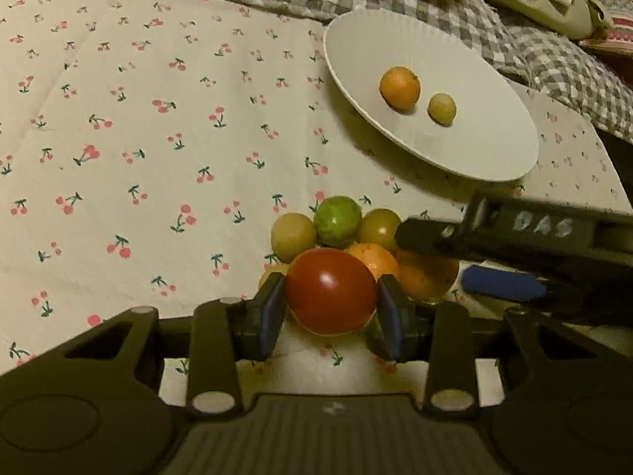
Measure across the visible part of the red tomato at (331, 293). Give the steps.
Actual span ≈ 3.3 cm
Endpoints: (331, 249), (331, 334)
Span in pixels = 334 − 249 = 85 px
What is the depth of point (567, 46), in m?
0.552
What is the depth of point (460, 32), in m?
0.435
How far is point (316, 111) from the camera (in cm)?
30.8
